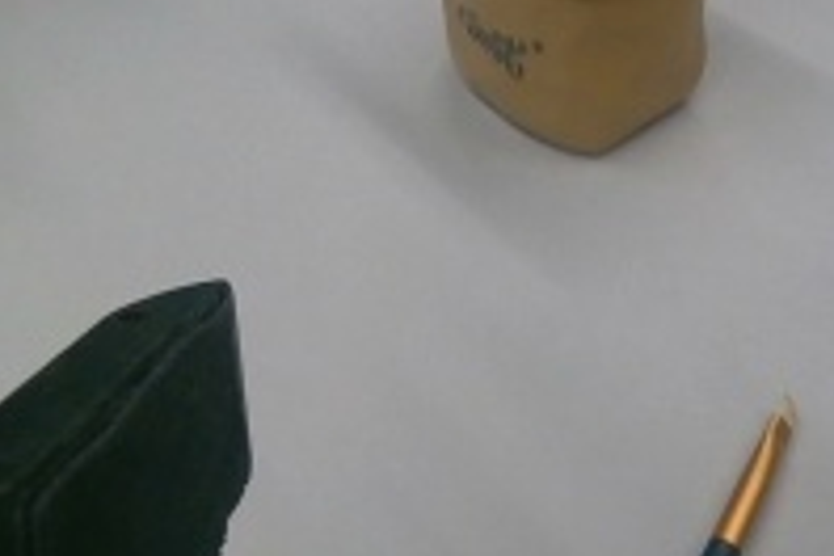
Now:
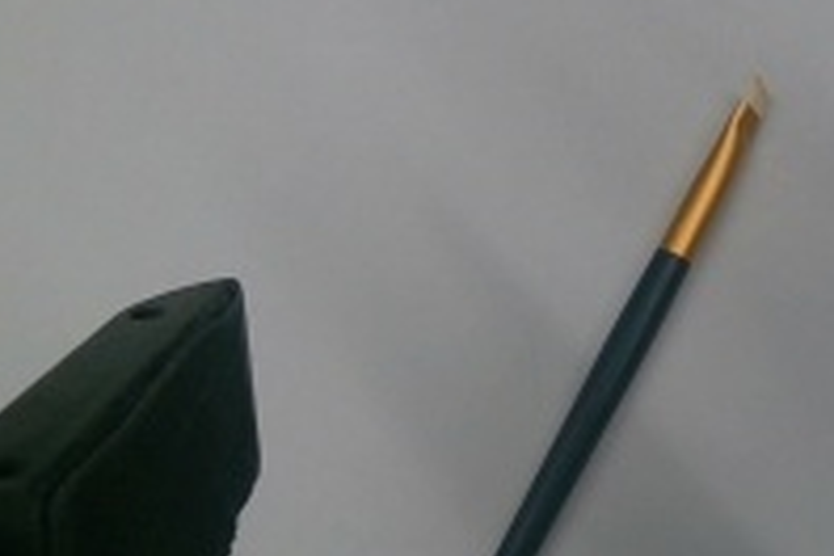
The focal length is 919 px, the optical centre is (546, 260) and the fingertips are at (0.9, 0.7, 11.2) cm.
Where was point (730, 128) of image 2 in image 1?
[768, 435]
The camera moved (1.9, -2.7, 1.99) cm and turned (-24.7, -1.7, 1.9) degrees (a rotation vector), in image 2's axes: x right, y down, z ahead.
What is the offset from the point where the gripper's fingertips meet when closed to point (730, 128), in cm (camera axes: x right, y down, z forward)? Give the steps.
Match in image 1: (768, 435)
Lens distortion: small
Without the rotation = (768, 435) rotated by (24.7, 1.7, -1.9) degrees = (800, 24)
Parallax in y = 24 - 128 = -104 px
Pixels from centre = 24 - 260 = -236 px
Depth = (focal length * move down - pixels from centre * move ahead) / parallax = (919 * (-2.7) - (-236) * 1.99) / (-104) = (-2481.3 - (-469.64)) / (-104) = -2011.66 / (-104) = 19.3 cm
Right of the camera = (x - centre x) * depth / focal length = (730 - 546) * 19.3 / 919 = 3.9 cm
Down from the camera = (y - centre y) * depth / focal length = (128 - 260) * 19.3 / 919 = -2.8 cm
From the fingertips = (right, down, depth) - fingertips = (3.9, -2.8, 19.3) - (0.9, 0.7, 11.2) = (3.0, -3.5, 8.1) cm
Would the fingertips close on that exact spot? no
